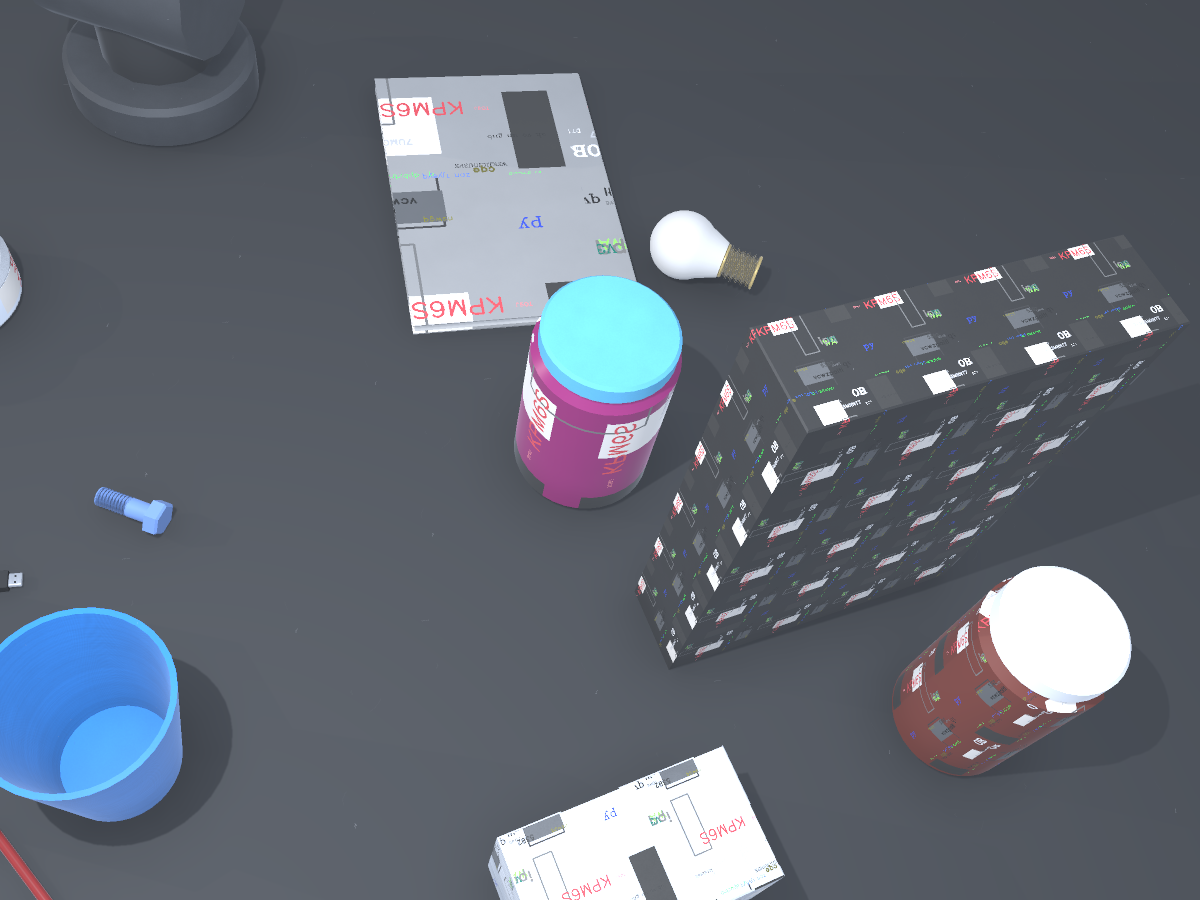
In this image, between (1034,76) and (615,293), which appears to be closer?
(615,293)

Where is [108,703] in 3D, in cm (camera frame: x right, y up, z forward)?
(-26.4, -13.6, 61.1)

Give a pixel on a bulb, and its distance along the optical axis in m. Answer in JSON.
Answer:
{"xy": [698, 250], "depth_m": 0.798}

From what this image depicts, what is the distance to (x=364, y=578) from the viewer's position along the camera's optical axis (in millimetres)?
679

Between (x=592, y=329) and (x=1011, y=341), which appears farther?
(x=592, y=329)

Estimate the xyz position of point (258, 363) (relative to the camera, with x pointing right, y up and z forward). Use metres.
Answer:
(-0.224, 0.057, 0.744)

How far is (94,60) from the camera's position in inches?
31.93

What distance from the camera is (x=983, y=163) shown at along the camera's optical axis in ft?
3.109

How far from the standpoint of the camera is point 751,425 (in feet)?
1.609

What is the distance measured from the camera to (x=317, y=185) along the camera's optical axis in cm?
82.9

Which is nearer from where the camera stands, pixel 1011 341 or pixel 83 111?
pixel 1011 341

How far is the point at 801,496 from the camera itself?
506 millimetres

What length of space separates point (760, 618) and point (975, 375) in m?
0.234

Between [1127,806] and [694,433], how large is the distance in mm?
348

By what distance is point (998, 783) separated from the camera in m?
0.673

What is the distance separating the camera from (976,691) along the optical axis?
0.589m

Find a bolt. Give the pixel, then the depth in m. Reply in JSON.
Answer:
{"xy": [136, 509], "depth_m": 0.664}

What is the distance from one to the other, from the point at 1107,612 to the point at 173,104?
2.245 feet

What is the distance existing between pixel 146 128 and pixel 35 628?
41.6 cm
